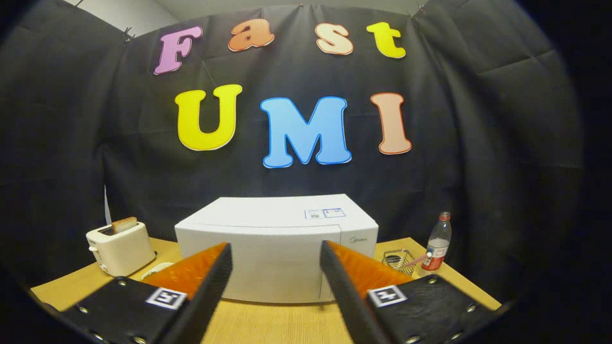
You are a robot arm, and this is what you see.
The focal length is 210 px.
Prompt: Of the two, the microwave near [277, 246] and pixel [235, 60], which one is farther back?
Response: pixel [235, 60]

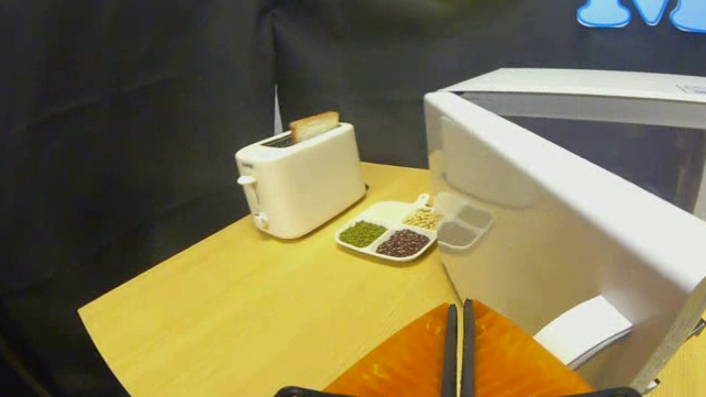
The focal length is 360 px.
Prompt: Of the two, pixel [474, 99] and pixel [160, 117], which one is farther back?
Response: pixel [160, 117]

